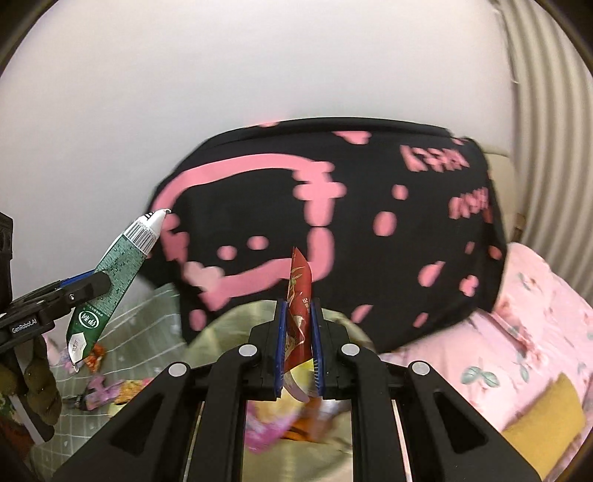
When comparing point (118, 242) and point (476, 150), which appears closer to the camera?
point (118, 242)

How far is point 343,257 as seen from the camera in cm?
34.6

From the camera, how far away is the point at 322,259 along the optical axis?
332 mm

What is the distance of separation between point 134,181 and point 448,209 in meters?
0.646

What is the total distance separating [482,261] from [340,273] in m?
0.633

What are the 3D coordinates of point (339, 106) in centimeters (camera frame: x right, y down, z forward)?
(8.6, -29.0, 39.4)

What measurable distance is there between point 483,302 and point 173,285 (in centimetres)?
90.5

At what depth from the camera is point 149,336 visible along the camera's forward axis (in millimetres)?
320

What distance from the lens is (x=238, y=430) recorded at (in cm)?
4.5

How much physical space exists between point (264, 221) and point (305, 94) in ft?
0.866

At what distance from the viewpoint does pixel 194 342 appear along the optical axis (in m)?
0.242

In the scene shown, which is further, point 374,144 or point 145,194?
point 374,144

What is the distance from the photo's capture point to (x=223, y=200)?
299 millimetres

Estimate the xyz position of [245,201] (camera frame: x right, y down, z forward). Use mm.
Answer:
(-69, -67, 304)

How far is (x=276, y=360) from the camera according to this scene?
7.4 centimetres

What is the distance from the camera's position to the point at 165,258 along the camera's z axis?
1.146 feet

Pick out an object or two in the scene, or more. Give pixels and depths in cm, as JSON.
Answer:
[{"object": "red snack wrapper", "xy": [298, 297], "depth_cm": 12.4}, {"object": "yellowish trash bag", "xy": [229, 333], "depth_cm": 26.4}]

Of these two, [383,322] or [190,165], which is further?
[383,322]
